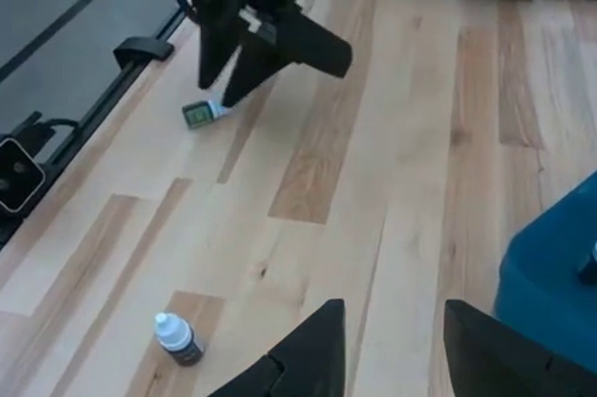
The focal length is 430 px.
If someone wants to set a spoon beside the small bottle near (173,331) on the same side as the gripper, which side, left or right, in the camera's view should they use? right
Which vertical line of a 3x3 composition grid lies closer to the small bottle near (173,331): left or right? left
